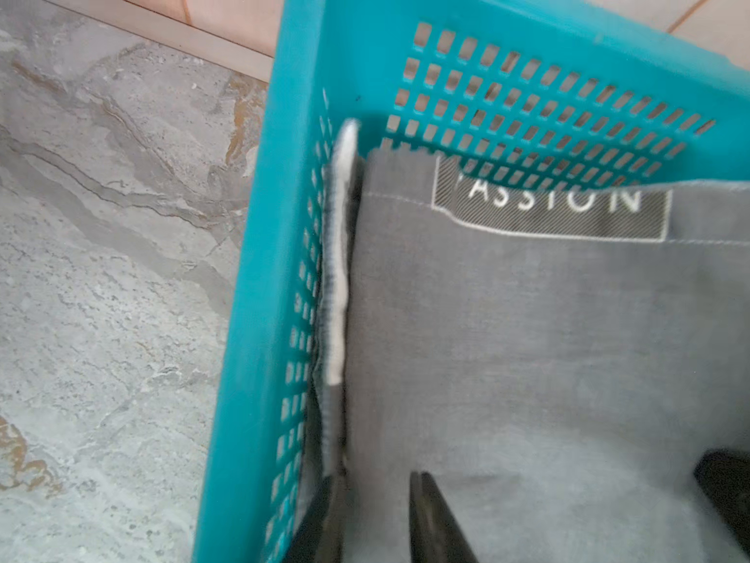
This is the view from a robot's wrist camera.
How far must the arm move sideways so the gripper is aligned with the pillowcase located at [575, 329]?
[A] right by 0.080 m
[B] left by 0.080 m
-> [A]
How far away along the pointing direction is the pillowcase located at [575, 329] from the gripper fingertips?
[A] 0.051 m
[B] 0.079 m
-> [A]
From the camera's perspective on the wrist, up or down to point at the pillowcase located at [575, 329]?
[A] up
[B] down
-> [A]
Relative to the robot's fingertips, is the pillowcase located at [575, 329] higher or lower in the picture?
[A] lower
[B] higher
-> [B]
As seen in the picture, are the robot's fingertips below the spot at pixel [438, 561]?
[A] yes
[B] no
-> [B]
